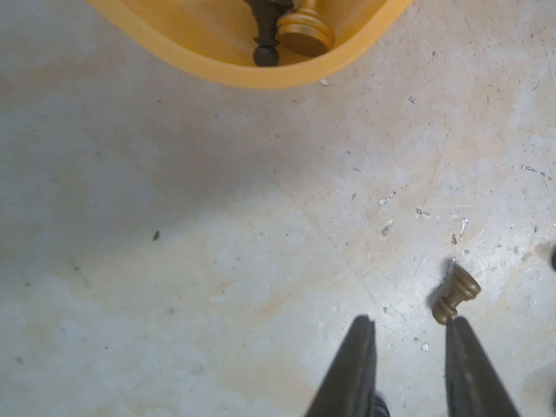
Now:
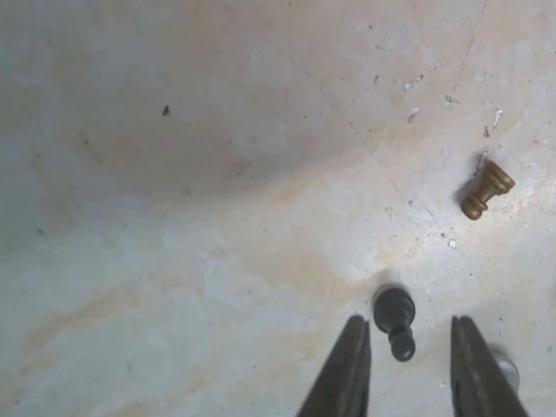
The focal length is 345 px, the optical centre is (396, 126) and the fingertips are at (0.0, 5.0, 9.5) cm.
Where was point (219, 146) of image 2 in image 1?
[205, 266]
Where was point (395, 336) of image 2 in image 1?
out of view
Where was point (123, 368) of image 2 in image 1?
out of view
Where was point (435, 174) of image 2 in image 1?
[408, 281]
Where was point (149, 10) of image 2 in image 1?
[148, 146]
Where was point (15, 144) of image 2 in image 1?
[7, 274]
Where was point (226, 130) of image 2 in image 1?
[212, 250]
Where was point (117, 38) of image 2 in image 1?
[116, 172]
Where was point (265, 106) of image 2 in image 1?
[250, 226]
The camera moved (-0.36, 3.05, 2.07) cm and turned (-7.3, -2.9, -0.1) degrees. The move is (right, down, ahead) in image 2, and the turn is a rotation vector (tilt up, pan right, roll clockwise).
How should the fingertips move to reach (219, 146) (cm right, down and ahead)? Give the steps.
In image 1: (205, 266)
Lens distortion: small, but non-square pixels can throw off triangulation
Depth ≈ 14.6 cm
Right of the camera = (x - centre x) * depth / focal length = (219 - 396) * 14.6 / 345 = -7.5 cm
Down from the camera = (y - centre y) * depth / focal length = (146 - 126) * 14.6 / 345 = 0.8 cm
From the fingertips = (right, down, depth) - fingertips = (-7.5, 0.8, 14.6) - (0.0, 5.0, 9.5) = (-7.5, -4.2, 5.1) cm
Between the fingers? no
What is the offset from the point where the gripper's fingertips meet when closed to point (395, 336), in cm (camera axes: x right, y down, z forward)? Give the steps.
In image 1: out of view, so can't triangulate
Depth ≈ 16.5 cm
Right of the camera ≈ -0.1 cm
Down from the camera ≈ 9.4 cm
From the fingertips = (right, down, depth) - fingertips = (-0.1, 9.4, 16.5) - (0.0, 5.0, 9.5) = (-0.1, 4.4, 7.0) cm
Between the fingers? no
